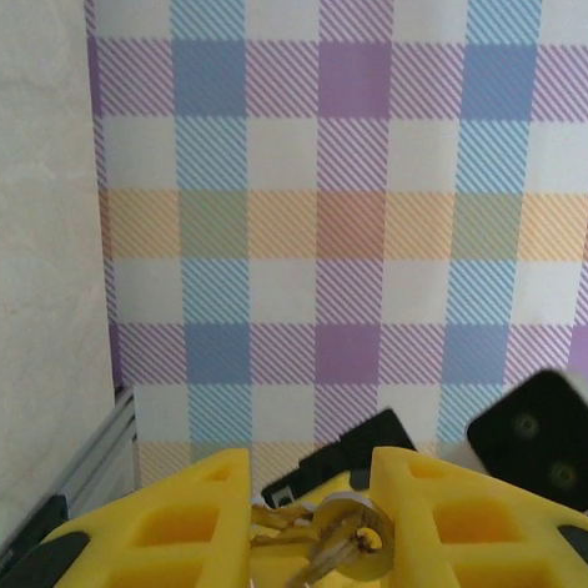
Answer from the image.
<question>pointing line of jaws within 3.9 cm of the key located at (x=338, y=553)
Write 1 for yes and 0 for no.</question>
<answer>1</answer>
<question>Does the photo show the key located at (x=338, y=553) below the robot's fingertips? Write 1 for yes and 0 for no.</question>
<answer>1</answer>
